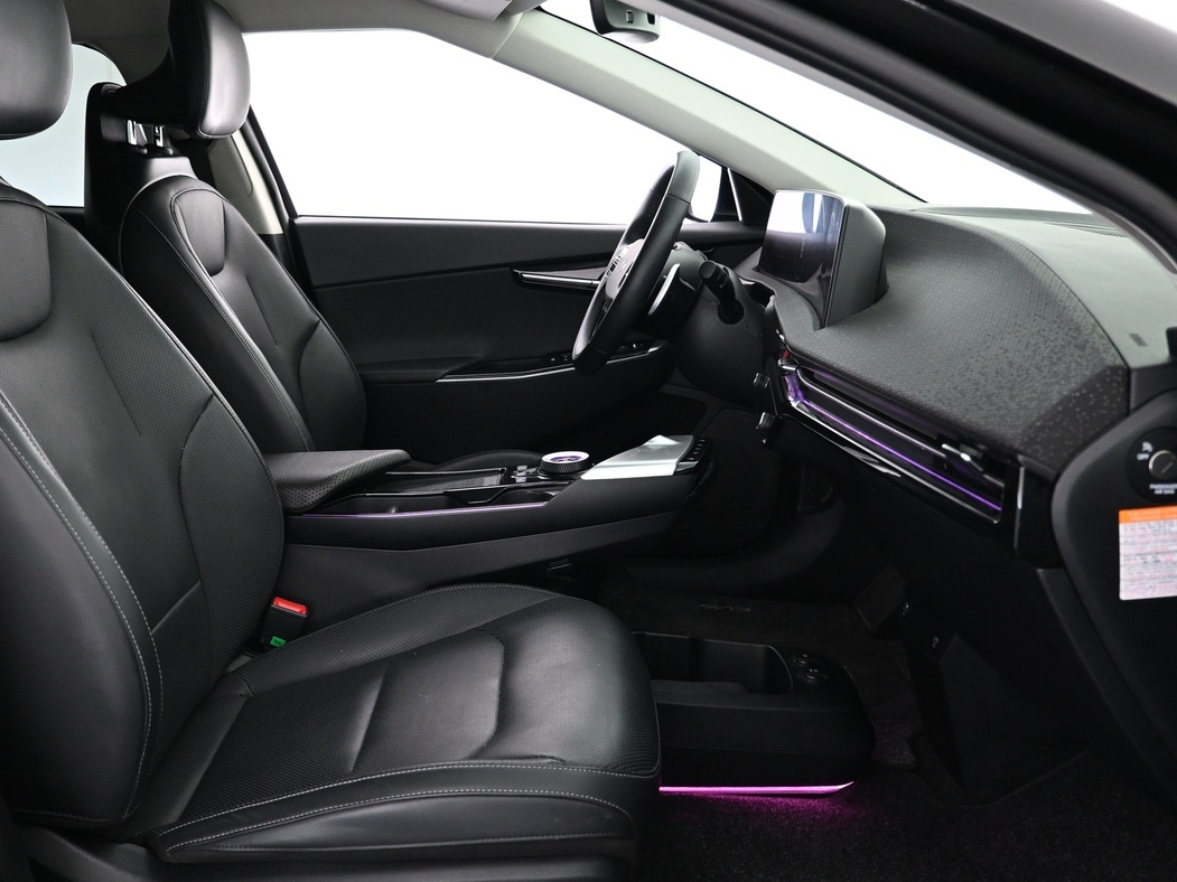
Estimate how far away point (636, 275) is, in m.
1.80
